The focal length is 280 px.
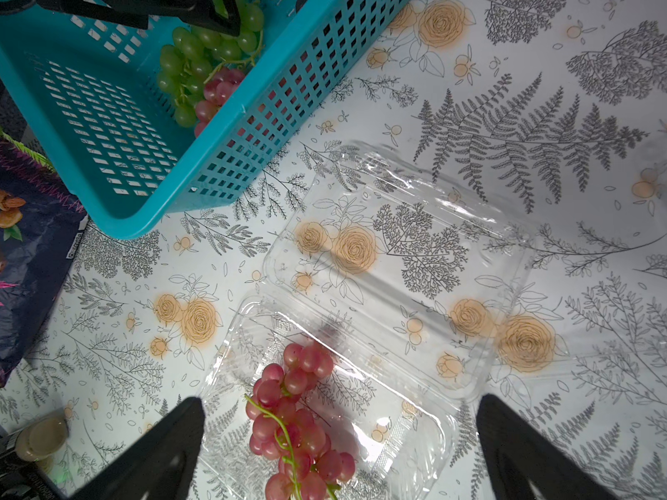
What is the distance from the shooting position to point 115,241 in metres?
0.321

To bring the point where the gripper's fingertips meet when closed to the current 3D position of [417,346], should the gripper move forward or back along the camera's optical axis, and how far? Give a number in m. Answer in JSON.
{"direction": "forward", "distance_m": 0.134}

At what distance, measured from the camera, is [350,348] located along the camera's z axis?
24.4 cm

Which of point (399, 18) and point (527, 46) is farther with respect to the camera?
point (399, 18)

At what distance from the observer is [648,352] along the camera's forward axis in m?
0.189

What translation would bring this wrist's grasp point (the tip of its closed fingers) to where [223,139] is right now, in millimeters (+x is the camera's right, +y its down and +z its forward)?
(-68, -113, 75)

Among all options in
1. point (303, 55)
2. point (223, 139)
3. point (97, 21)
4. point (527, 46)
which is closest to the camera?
point (223, 139)

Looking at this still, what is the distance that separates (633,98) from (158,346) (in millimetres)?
458

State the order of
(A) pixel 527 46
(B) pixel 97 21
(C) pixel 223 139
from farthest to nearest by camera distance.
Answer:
(B) pixel 97 21 > (A) pixel 527 46 > (C) pixel 223 139

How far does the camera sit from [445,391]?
0.221m

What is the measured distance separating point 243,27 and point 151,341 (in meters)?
0.307

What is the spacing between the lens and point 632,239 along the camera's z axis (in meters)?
0.195

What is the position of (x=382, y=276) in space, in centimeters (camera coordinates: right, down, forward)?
(4.2, 2.2, 24.0)

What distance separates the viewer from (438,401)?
222mm

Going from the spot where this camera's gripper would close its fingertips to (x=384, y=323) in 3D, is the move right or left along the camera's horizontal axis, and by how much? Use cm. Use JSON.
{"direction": "right", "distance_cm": 4.2}

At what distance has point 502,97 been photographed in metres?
0.223

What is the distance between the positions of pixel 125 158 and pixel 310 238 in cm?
16.7

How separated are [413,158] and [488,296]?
0.399 ft

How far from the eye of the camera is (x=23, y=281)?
308 mm

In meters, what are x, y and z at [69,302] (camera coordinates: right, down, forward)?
(-0.313, 0.058, 0.336)

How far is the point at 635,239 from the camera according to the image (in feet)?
0.638

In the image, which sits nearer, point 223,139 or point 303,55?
point 223,139

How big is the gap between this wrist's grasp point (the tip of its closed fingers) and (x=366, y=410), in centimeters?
16.4

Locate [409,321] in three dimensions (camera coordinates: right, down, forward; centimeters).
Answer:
(6.4, 5.5, 23.2)

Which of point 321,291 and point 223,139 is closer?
point 223,139

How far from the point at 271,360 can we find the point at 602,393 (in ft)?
0.844

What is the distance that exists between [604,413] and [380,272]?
0.591 ft
